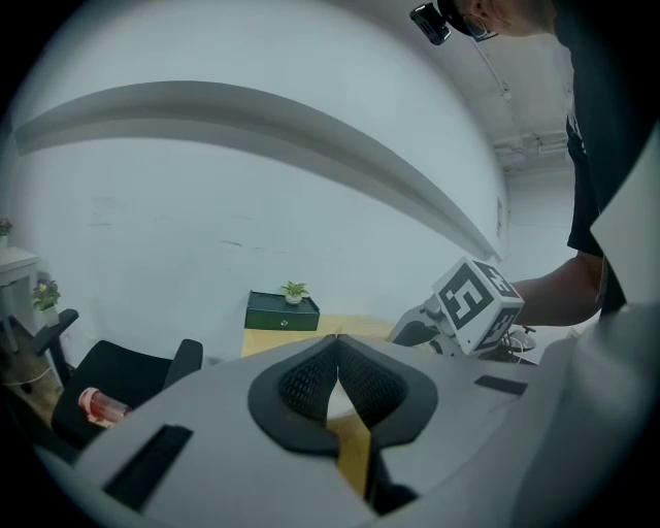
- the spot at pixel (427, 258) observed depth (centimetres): 97
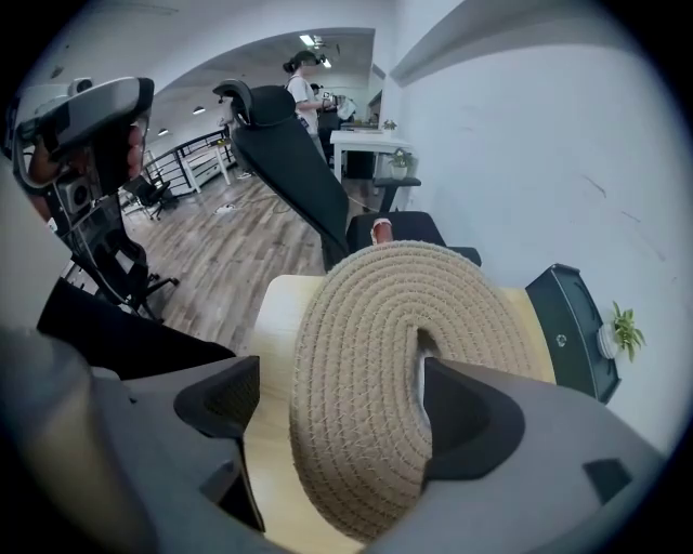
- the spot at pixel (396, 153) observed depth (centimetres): 62
